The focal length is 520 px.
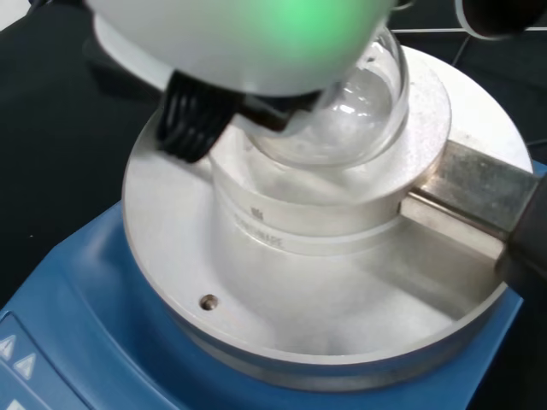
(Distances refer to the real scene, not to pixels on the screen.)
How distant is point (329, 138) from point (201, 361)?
9.0 cm

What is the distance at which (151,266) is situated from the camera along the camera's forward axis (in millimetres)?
167

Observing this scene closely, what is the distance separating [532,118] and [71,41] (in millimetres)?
323

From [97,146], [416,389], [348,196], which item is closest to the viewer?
[348,196]

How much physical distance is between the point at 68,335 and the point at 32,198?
0.145m

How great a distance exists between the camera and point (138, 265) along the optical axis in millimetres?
169

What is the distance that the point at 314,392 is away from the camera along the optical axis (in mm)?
172

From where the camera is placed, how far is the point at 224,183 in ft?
0.530

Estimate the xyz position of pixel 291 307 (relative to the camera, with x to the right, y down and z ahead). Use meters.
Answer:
(0.005, 0.031, 0.156)

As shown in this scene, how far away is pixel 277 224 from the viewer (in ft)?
0.516

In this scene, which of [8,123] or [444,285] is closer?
[444,285]

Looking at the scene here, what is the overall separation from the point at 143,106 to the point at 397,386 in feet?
0.816

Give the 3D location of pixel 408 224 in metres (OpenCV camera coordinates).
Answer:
(0.042, 0.006, 0.163)

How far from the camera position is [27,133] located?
34.0 centimetres

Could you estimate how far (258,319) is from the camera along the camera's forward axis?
15.5cm

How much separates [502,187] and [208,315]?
0.303 feet

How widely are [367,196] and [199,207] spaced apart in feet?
0.204

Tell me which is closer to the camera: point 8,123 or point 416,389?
point 416,389

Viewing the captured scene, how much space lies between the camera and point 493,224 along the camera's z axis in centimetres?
14.2

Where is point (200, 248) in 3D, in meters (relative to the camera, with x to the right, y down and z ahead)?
(-0.025, 0.014, 0.170)

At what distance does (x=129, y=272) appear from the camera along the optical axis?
203mm

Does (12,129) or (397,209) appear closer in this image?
(397,209)

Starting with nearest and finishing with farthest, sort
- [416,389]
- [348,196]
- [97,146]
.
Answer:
[348,196] → [416,389] → [97,146]
